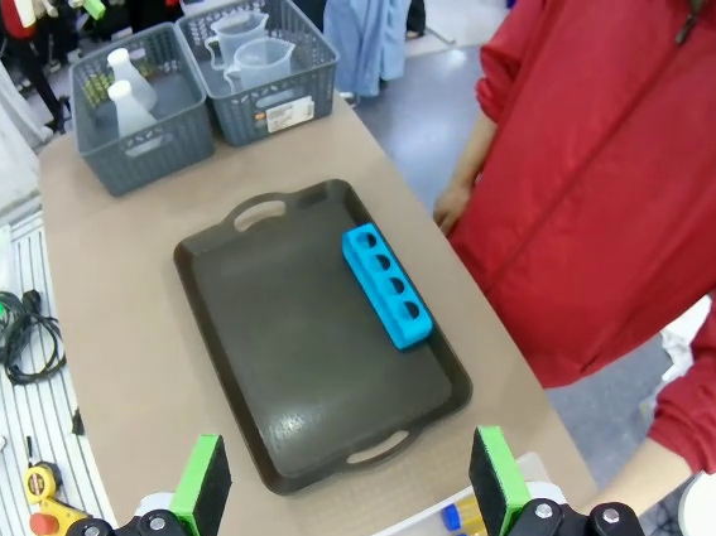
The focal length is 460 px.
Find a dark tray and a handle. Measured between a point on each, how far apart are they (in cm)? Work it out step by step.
Dark tray: pixel (321, 390), depth ≈ 58.2 cm
Handle: pixel (388, 448), depth ≈ 55.1 cm
Difference in the image plane ≈ 10.8 cm
Depth difference = 58.2 − 55.1 = 3.1 cm
Straight-line distance = √(difference in the image plane² + depth difference²) = √(10.8² + 3.1²) = 11.2 cm
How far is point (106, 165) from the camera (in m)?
0.64
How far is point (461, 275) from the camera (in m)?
0.65
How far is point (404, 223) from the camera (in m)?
0.69
